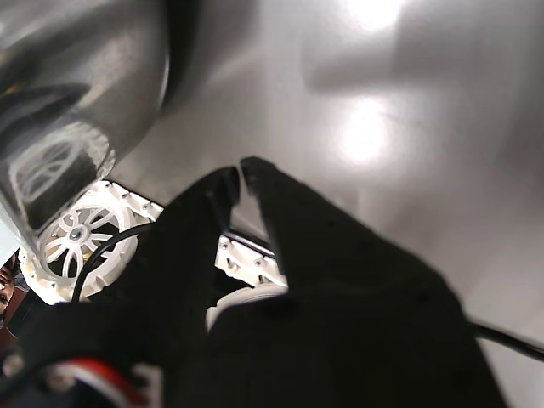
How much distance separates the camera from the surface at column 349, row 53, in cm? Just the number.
10.9
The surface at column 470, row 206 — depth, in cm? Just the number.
12.0
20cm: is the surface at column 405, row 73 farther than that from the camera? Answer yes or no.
no
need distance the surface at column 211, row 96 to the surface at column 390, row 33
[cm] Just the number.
9.0
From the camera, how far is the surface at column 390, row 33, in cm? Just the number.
9.5
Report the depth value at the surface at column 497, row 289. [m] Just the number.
0.136
